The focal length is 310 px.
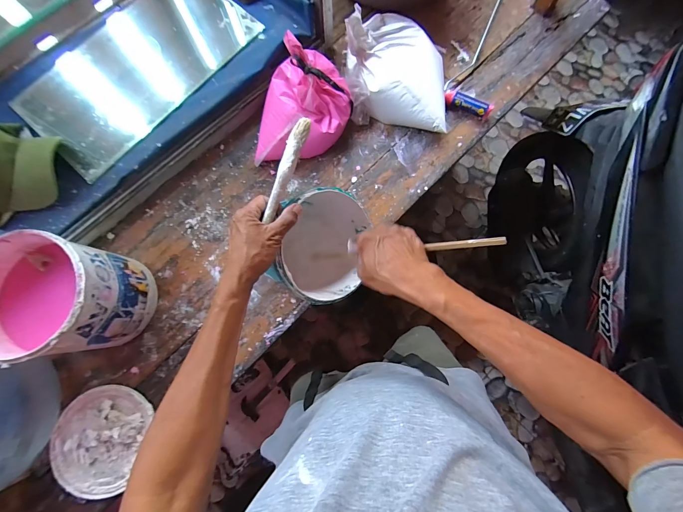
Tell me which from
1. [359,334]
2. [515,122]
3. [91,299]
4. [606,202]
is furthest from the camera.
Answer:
[515,122]

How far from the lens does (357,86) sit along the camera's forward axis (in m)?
0.635

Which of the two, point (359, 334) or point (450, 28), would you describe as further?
point (359, 334)

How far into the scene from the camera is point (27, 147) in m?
0.563

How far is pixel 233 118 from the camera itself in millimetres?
664

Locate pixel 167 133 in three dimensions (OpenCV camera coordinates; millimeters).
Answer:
(-348, -245, 611)

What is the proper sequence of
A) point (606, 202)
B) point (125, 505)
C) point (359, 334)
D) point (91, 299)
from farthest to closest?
1. point (359, 334)
2. point (606, 202)
3. point (91, 299)
4. point (125, 505)

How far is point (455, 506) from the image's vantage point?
0.224 metres

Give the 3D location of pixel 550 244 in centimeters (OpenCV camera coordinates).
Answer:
(78.2, -4.2, 114.3)

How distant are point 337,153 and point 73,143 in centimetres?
55.1

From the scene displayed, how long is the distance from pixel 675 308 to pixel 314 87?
852 mm

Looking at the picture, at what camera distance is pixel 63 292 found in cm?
50.6

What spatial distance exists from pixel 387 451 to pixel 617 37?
2403mm

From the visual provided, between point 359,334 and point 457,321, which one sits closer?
point 457,321

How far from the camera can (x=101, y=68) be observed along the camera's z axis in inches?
34.58

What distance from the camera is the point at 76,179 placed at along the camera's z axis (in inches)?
24.57

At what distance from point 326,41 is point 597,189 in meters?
0.702

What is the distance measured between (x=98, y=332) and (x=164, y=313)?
4.84 inches

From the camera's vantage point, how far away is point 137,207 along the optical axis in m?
0.650

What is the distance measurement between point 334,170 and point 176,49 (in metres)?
0.759

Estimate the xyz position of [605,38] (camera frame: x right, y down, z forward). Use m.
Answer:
(1.405, -1.161, 1.626)

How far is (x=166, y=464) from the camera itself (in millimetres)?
270

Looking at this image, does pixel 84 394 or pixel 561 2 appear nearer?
pixel 84 394
